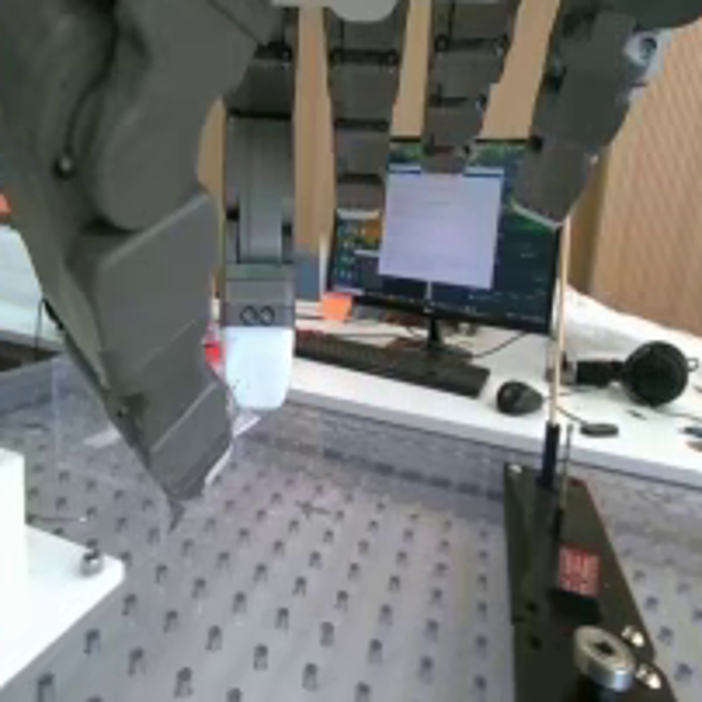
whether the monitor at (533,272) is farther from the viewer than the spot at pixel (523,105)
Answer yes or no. no
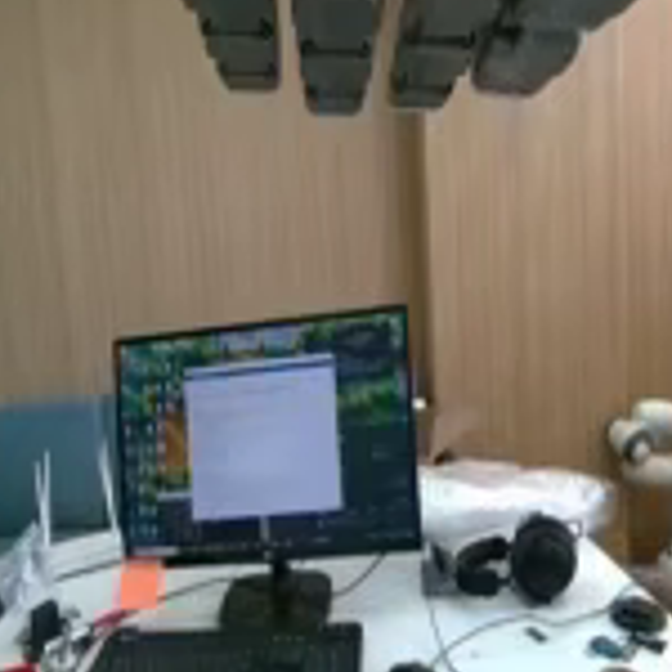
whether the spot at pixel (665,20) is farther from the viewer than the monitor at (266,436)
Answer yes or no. yes
